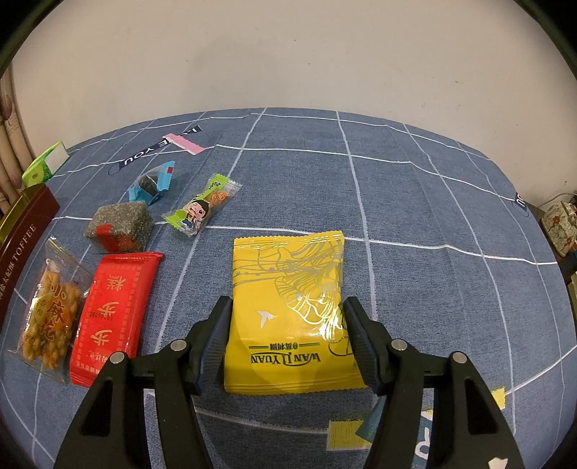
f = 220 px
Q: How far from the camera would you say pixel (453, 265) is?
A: The depth is 14.1 cm.
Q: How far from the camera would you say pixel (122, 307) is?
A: The depth is 10.6 cm.
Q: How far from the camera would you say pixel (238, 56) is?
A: The depth is 27.4 cm.
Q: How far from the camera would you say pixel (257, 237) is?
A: The depth is 14.4 cm.
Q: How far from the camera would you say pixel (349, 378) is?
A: The depth is 9.2 cm.
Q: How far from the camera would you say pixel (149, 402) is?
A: The depth is 8.3 cm.
